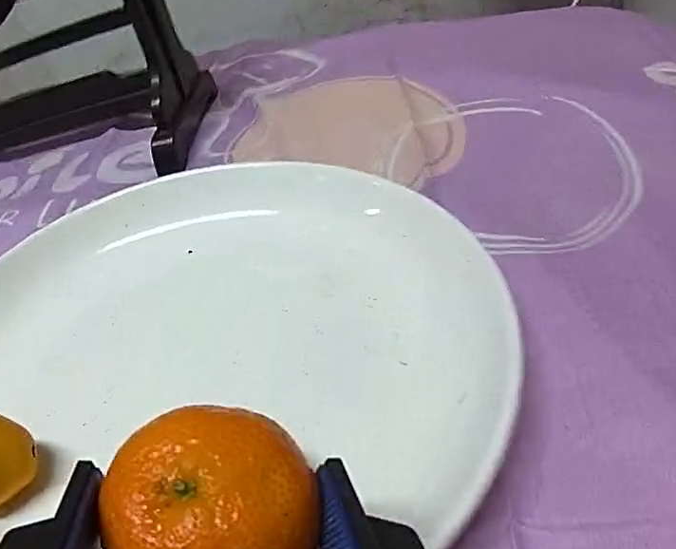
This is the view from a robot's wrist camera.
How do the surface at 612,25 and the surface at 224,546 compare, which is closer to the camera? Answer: The surface at 224,546 is closer to the camera.
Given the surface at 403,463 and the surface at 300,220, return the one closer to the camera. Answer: Going with the surface at 403,463.
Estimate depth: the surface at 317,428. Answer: I'd say 19.8 centimetres.
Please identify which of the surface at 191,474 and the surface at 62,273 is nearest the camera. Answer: The surface at 191,474, it seems.
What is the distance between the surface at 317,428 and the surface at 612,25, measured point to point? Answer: ~45.1 centimetres
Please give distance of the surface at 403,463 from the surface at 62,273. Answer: About 20.1 centimetres, straight-line.
